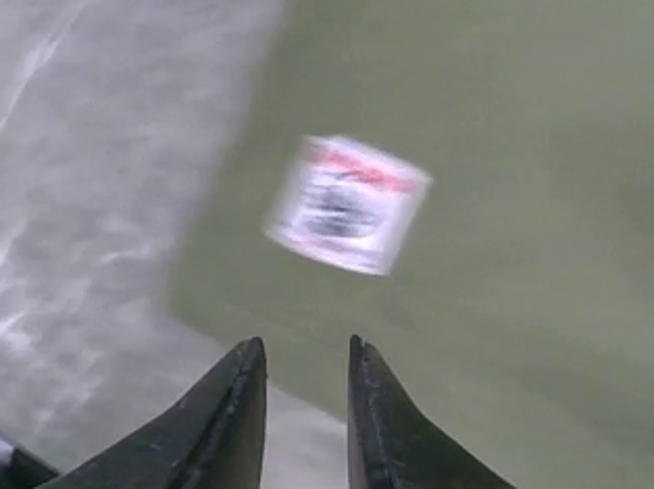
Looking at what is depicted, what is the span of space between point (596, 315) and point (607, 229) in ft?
0.092

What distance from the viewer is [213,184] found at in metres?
0.316

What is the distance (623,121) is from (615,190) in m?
0.021

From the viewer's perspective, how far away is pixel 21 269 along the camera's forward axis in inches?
14.34

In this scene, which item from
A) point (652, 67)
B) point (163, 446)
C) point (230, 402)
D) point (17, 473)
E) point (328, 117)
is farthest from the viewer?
point (17, 473)

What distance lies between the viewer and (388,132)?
0.928 feet

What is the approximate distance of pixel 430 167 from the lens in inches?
10.96

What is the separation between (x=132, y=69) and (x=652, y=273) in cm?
20.7

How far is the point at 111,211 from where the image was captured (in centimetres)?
33.8

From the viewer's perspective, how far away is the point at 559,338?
268 millimetres

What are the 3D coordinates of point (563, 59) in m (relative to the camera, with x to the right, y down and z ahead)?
(0.074, -0.058, 0.256)

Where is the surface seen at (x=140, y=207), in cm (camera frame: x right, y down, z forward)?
(-7.5, -1.5, 33.2)

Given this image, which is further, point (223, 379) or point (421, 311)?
point (421, 311)

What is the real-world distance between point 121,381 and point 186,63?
0.449ft

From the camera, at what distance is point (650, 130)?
248 millimetres

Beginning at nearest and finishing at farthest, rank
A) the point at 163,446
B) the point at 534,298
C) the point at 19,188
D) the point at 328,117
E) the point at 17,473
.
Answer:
the point at 163,446 < the point at 534,298 < the point at 328,117 < the point at 19,188 < the point at 17,473

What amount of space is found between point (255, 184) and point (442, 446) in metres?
0.221

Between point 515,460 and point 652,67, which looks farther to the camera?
point 515,460

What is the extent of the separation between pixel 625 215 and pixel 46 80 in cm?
23.6

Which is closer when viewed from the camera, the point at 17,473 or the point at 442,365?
the point at 442,365

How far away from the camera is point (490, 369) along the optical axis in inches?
11.02

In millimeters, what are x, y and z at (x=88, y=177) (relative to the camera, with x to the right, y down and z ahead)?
(-99, -28, 341)

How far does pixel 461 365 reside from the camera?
0.284m
